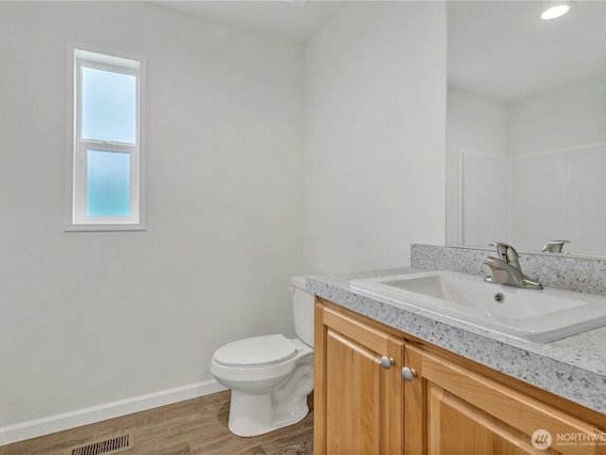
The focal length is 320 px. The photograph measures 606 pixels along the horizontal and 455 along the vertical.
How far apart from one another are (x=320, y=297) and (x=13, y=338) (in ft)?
5.48

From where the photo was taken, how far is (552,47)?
1120 millimetres

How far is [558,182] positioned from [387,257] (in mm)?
788

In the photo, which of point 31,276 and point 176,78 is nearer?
point 31,276

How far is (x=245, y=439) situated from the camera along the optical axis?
1661 mm

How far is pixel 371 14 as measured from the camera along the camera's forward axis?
5.91 ft

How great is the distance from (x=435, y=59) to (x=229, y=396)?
221cm

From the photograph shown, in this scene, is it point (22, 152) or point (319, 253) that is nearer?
point (22, 152)

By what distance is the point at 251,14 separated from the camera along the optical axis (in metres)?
2.04

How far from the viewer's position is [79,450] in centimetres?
155

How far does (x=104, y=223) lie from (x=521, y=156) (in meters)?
2.08

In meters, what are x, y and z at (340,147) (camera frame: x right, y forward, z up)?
(0.23, 2.05, 0.50)

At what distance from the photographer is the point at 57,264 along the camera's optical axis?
5.60ft

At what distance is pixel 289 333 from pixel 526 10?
2.17m

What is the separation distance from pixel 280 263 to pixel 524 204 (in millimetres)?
1551

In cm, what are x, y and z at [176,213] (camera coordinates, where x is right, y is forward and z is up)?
(-80, 200, 9)

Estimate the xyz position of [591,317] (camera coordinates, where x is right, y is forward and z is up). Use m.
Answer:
(0.58, 0.68, -0.18)

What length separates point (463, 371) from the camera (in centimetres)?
68

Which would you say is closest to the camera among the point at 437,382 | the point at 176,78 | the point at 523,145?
the point at 437,382

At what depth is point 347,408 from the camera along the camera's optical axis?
0.99m

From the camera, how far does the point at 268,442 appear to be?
5.38 ft

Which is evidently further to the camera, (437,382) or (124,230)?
(124,230)

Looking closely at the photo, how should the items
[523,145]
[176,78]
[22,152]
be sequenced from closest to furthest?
[523,145] < [22,152] < [176,78]
